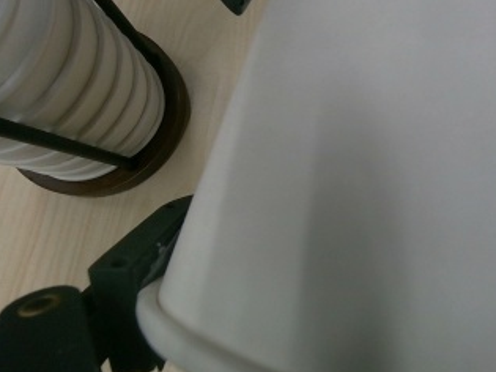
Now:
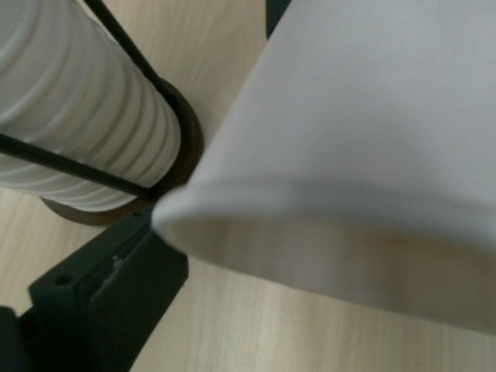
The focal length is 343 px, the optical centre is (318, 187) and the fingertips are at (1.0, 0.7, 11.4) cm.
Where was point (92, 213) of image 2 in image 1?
[68, 182]
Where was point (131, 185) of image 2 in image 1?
[109, 154]
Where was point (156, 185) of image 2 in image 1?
[139, 153]
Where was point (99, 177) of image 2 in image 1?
[72, 147]
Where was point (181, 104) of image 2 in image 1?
[165, 65]
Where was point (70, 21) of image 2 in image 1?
out of view
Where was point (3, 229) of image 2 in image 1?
out of view
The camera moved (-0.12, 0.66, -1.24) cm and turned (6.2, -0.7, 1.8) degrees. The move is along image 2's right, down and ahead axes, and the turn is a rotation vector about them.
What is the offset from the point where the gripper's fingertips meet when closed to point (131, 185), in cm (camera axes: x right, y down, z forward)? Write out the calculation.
Match in image 1: (109, 154)
Lens distortion: small
Corrected for the turn = (109, 154) rotated by (-6.2, 0.7, -1.8) degrees = (115, 198)
Disparity in x = 115 - 131 = -16 px
Pixels from centre = 115 - 318 = -203 px
Depth = (focal length * move right - pixels from centre * move ahead) / disparity = (343 * (-0.12) - (-203) * (-1.24)) / (-16) = (-41.16 - 251.72) / (-16) = -292.88 / (-16) = 18.3 cm
Right of the camera = (x - centre x) * depth / focal length = (131 - 318) * 18.3 / 343 = -10.0 cm
Down from the camera = (y - centre y) * depth / focal length = (185 - 187) * 18.3 / 343 = -0.1 cm
Offset = (right, down, depth) - fingertips = (-10.0, -0.1, 18.3) - (1.0, 0.7, 11.4) = (-11.0, -0.8, 6.9) cm
If I closed now, would that point be between the fingertips? no
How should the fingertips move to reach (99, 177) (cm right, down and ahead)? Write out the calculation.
Match in image 1: (72, 147)
Lens distortion: small
Corrected for the turn = (72, 147) rotated by (-6.2, 0.7, -1.8) degrees = (79, 192)
Disparity in x = 79 - 99 = -20 px
Pixels from centre = 79 - 318 = -239 px
Depth = (focal length * move right - pixels from centre * move ahead) / disparity = (343 * (-0.12) - (-239) * (-1.24)) / (-20) = (-41.16 - 296.36) / (-20) = -337.52 / (-20) = 16.9 cm
Right of the camera = (x - centre x) * depth / focal length = (99 - 318) * 16.9 / 343 = -10.8 cm
Down from the camera = (y - centre y) * depth / focal length = (177 - 187) * 16.9 / 343 = -0.5 cm
Offset = (right, down, depth) - fingertips = (-10.8, -0.5, 16.9) - (1.0, 0.7, 11.4) = (-11.8, -1.2, 5.5) cm
If I closed now, would that point be between the fingertips? no
